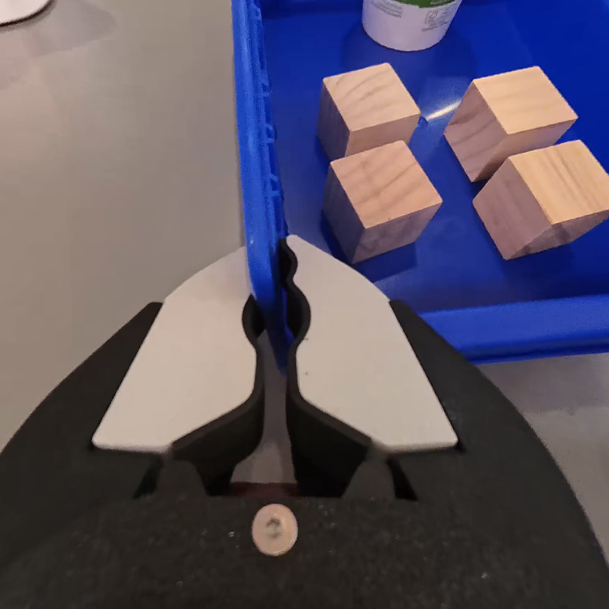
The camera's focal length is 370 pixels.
Q1. Of the two, the spot at column 601, row 248 and the blue plastic bin seen at column 558, row 325, which is closest to the camera?
A1. The blue plastic bin seen at column 558, row 325.

Q2. Of the two, the spot at column 146, row 504 and the grey table seen at column 27, row 209, which is closest to the camera?
A2. The spot at column 146, row 504.

Q3. Of the two, the spot at column 99, row 407 and the spot at column 102, row 231, which is closest to the camera?
A3. The spot at column 99, row 407.

Q4. Please determine how far apart the blue plastic bin seen at column 558, row 325 and the grey table seen at column 27, row 209 are. [millimeters] Roughly is fine.
A4. 265 millimeters.

Q5. Can you measure the spot at column 601, row 248 to the spot at column 240, row 517 in millimeters? Roughly is fine.
A5. 241 millimeters.

Q6. how far is it the spot at column 59, row 424 to the spot at column 146, row 504
[millimeters] Roughly is fine.
A6. 26 millimeters.

